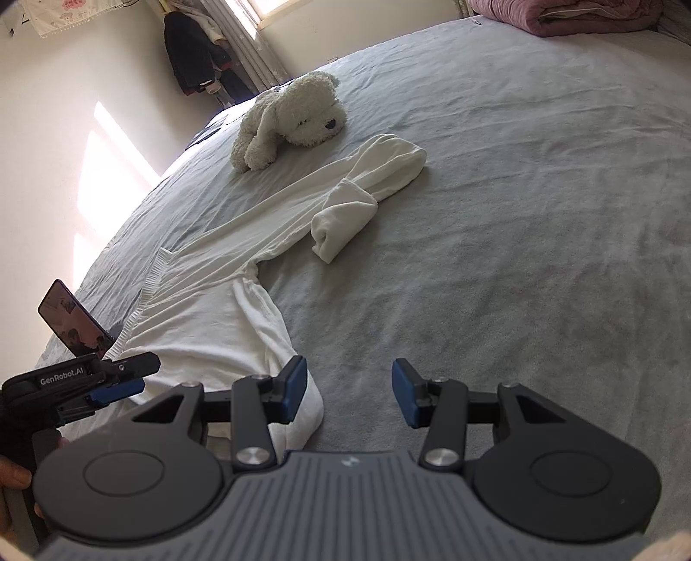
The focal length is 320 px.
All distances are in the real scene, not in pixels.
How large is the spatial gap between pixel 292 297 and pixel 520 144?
277mm

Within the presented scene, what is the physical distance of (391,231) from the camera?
28.0 centimetres

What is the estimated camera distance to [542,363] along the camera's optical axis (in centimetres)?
15.2

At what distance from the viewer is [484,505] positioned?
4.1 cm

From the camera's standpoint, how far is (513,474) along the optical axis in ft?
0.152

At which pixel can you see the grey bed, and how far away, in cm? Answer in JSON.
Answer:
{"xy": [518, 216], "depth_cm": 22.2}

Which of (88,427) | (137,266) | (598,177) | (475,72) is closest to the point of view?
(598,177)

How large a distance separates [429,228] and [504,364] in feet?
0.449

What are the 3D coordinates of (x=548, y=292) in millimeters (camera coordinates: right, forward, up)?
(126, 174, -4)

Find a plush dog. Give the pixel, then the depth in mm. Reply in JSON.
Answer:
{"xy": [290, 121], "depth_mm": 484}

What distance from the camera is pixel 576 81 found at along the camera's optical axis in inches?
12.05

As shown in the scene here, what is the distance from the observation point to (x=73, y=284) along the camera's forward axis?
4.112 ft

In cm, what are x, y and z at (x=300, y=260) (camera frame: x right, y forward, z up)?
(-4.6, 31.3, 2.6)

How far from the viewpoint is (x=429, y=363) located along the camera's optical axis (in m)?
0.188

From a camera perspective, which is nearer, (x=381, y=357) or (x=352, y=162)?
(x=381, y=357)

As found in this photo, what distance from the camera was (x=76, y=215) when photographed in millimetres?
1275

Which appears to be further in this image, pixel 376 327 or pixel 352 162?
pixel 352 162

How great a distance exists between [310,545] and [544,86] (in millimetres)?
530

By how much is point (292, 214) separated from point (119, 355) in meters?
0.320
